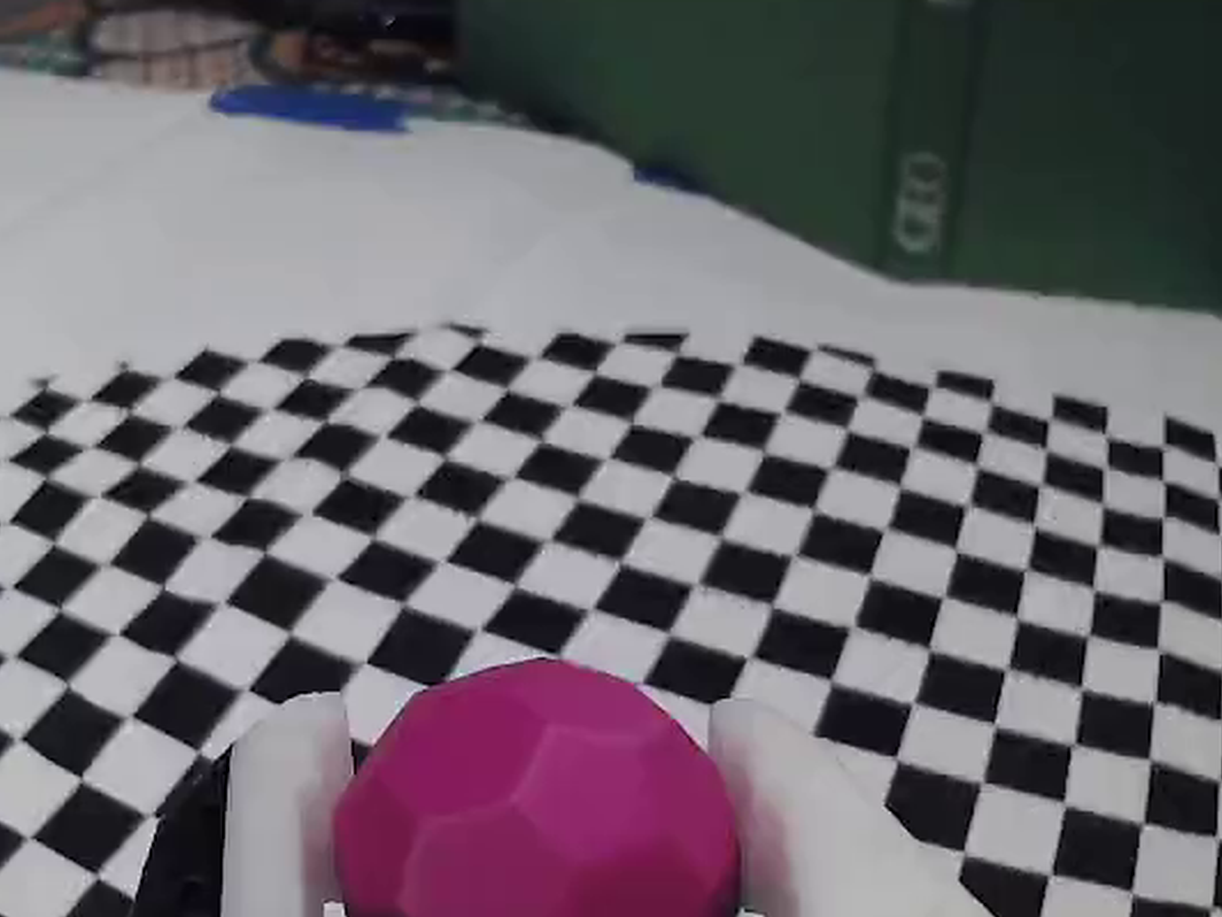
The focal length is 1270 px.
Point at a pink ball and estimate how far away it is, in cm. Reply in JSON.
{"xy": [538, 851], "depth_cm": 9.4}
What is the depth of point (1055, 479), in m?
0.353
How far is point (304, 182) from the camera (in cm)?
49.3
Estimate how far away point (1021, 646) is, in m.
0.297
